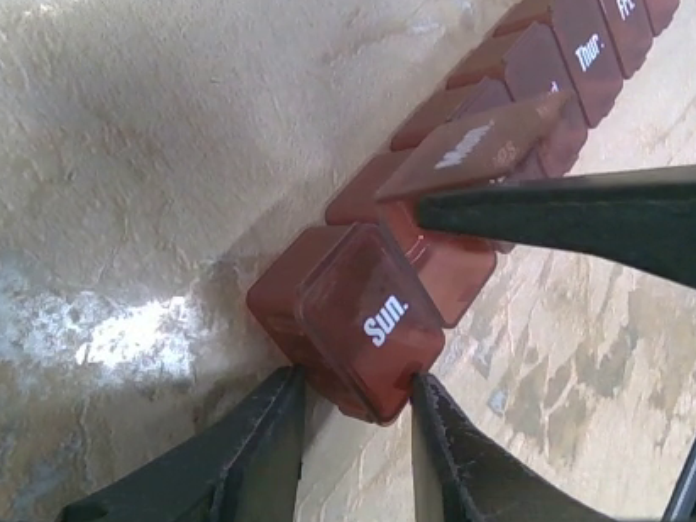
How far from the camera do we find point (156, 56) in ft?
0.443

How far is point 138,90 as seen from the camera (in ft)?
0.435

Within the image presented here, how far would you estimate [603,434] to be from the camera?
0.241 meters

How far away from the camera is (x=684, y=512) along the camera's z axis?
28.5 cm

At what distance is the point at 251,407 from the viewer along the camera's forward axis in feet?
0.391

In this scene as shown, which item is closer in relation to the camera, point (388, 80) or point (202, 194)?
point (202, 194)

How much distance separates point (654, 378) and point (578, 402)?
0.191 ft

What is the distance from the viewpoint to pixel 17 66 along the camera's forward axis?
0.391 feet

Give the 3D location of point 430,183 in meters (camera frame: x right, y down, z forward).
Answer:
(0.017, -0.016, 0.134)

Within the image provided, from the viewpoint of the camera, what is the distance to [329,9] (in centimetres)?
16.2

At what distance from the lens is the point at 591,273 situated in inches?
9.32

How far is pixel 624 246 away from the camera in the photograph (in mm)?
87

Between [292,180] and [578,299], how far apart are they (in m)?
0.126

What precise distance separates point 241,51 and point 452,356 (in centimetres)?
10.0

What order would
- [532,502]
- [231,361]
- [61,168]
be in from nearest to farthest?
[532,502]
[61,168]
[231,361]

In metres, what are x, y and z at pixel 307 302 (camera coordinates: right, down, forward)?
(-0.008, 0.008, 0.129)

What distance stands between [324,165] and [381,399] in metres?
0.058

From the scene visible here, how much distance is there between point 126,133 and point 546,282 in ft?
0.471

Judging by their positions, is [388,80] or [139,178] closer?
[139,178]

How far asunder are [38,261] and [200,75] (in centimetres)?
5.0

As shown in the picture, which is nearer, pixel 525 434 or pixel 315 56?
pixel 315 56

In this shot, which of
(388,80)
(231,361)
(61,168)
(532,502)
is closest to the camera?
(532,502)

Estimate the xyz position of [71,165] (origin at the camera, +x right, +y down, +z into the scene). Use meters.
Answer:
(-0.050, -0.017, 0.125)
